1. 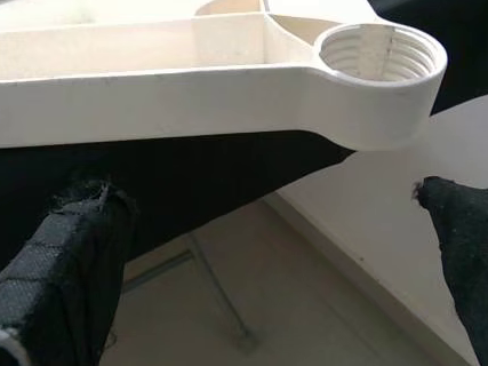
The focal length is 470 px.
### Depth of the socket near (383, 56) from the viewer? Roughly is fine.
roughly 207 mm

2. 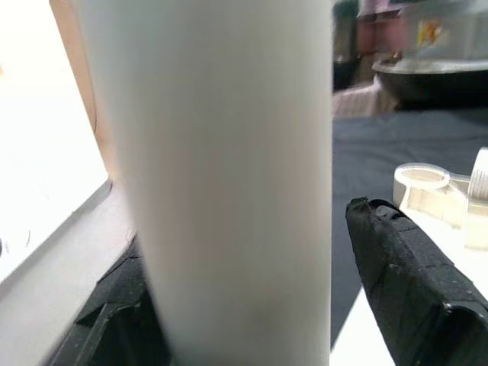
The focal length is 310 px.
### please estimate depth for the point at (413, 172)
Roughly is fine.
roughly 333 mm

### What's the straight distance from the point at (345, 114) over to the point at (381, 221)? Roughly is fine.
roughly 644 mm

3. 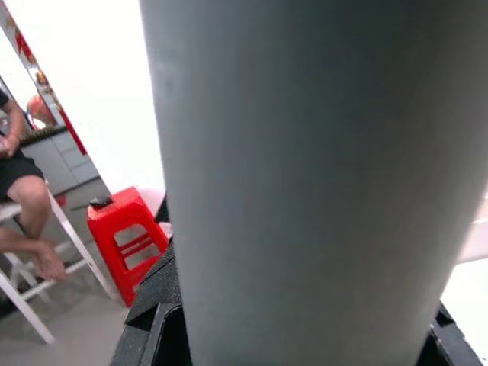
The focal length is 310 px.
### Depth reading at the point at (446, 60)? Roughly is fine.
roughly 37 mm

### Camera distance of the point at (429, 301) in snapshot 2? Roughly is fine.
roughly 59 mm

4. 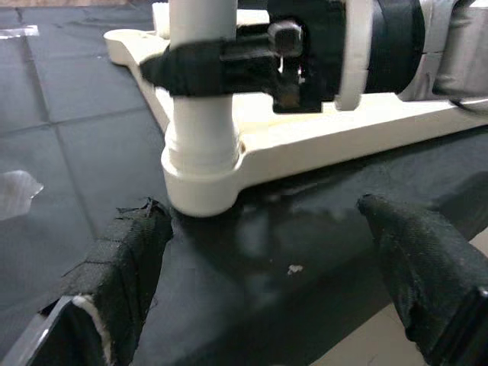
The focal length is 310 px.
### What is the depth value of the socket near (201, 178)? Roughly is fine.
roughly 197 mm

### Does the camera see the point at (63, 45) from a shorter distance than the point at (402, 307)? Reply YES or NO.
NO

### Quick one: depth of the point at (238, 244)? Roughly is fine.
roughly 204 mm

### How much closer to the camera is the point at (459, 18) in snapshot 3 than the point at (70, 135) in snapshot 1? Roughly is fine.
184 mm

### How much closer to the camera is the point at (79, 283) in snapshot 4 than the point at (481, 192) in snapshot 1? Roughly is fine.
25 mm

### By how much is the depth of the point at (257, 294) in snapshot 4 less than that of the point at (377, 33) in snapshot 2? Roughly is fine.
773 mm

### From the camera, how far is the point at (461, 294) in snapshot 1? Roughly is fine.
roughly 86 mm

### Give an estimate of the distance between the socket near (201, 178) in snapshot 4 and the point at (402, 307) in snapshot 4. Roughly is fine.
roughly 142 mm

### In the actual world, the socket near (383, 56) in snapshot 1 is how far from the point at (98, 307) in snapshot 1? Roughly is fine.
roughly 172 mm

